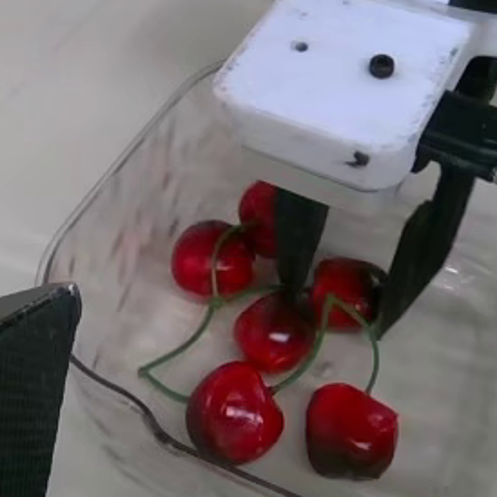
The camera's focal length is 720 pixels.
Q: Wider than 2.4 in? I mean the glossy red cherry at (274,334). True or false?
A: False
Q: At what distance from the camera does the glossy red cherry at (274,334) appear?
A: 24.3 cm
